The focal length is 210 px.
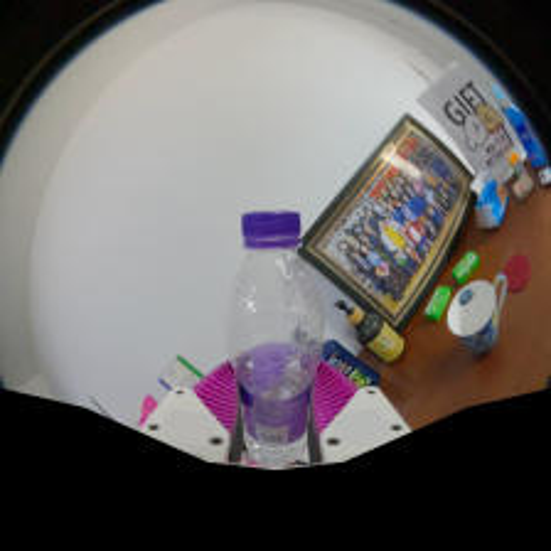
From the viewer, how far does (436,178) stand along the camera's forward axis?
0.44 meters

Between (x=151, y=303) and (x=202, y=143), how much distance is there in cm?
50.6

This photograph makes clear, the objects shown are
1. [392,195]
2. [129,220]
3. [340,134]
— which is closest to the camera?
[392,195]

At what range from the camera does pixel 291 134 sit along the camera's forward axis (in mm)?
516

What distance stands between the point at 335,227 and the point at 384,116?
46.4cm

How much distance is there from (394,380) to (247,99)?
0.86 m

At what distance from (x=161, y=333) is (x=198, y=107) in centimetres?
74.5

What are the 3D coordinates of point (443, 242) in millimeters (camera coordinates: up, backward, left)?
(87, -447, -456)

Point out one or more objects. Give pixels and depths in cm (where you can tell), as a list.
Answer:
- plain white wall [173,198]: 54.1 cm
- clear water bottle [274,333]

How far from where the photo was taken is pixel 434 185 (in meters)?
0.45

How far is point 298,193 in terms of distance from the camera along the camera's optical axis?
0.54 meters

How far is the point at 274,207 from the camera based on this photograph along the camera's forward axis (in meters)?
0.54

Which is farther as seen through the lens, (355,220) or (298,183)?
(298,183)

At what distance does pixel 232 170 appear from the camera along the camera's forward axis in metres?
0.53

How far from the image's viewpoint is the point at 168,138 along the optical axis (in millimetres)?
516

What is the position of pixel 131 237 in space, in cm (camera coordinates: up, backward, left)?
(11.6, -55.2, 45.4)

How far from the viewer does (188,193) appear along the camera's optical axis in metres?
0.54

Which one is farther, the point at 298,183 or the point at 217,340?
the point at 217,340
